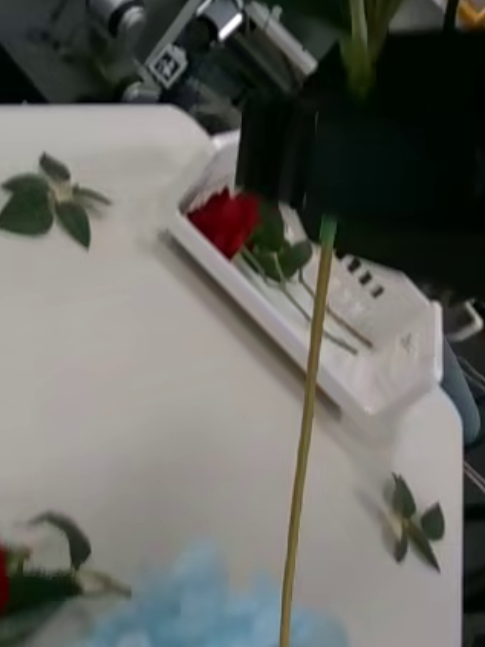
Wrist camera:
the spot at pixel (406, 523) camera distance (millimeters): 654
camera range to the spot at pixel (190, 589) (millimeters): 256
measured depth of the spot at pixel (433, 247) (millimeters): 165
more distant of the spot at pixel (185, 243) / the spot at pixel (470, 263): spot at pixel (185, 243)
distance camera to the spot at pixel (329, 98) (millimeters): 176
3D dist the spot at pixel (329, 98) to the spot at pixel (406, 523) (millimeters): 576
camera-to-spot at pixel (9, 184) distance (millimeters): 551
